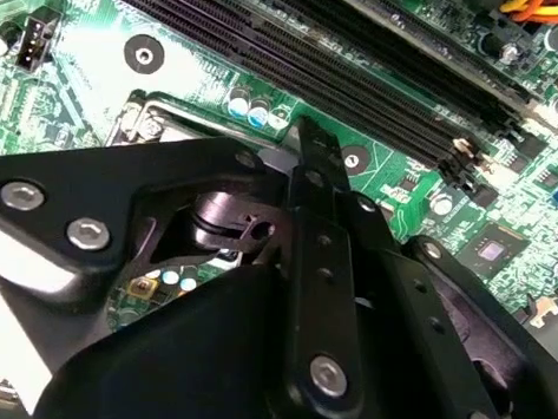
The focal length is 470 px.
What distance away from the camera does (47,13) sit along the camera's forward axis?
0.406ft

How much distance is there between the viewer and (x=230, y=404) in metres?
0.06

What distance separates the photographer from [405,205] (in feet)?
0.56

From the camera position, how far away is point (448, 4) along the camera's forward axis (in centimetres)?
12.9

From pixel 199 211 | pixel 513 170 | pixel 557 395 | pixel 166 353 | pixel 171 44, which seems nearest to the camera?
pixel 166 353

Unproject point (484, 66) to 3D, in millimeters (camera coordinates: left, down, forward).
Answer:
(-61, -42, 137)

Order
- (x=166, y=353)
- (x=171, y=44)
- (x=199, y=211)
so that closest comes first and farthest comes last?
(x=166, y=353) → (x=199, y=211) → (x=171, y=44)

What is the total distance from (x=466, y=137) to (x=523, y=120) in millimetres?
18

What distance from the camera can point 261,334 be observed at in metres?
0.08

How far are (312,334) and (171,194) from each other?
0.04 m

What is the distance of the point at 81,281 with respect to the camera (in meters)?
0.07

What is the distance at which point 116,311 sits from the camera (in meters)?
0.19

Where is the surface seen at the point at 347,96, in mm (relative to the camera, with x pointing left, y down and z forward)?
(-21, -35, 142)

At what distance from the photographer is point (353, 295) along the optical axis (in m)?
0.09

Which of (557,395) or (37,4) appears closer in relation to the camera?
(557,395)

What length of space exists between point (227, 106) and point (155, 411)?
0.343 feet

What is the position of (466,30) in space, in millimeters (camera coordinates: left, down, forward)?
(-55, -53, 135)

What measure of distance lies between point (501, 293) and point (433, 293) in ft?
0.40

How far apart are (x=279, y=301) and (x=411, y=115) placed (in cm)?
8.9

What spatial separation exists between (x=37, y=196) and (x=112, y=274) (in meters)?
0.02

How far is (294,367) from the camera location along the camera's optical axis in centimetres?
6.5

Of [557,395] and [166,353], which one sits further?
[557,395]
